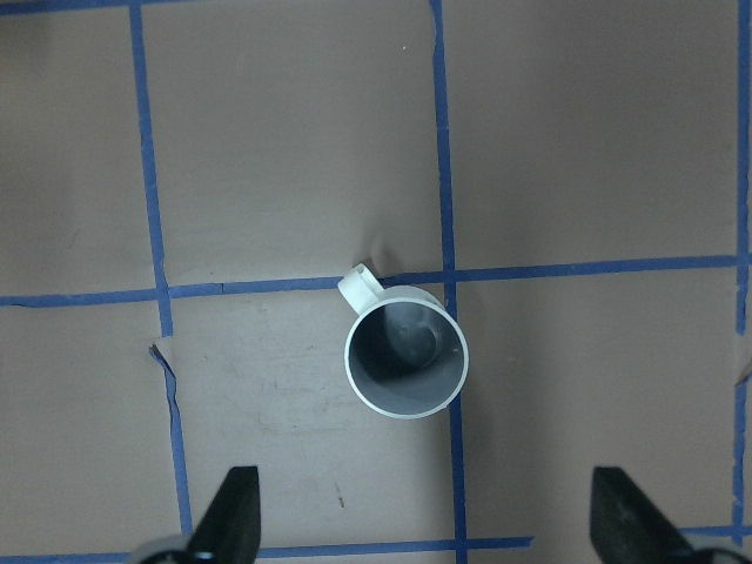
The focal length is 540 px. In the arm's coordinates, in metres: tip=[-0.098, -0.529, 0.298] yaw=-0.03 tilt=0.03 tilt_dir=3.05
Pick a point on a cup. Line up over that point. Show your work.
Cup: pixel (405, 347)
Where the gripper would land: (403, 315)
Error right in the picture ≈ 0.002 m
Error up in the picture ≈ -0.027 m
Picture right, in the arm's axes = (cos(yaw), sin(yaw)) = (cos(-0.03), sin(-0.03)) = (1.000, -0.030)
Picture up, in the arm's axes = (-sin(yaw), cos(yaw)) = (0.030, 1.000)
Move = error right · picture right + error up · picture up = 0.002 · (1.000, -0.030) + (-0.027) · (0.030, 1.000) = (0.001, -0.027) m
Goal = tip + move = (-0.098, -0.529) + (0.001, -0.027) = (-0.097, -0.556) m
Distance to move = √(0.001² + (-0.027)²) = 0.027 m
Lined up already (within 0.02 m)? 0.027 ≥ 0.02, so no
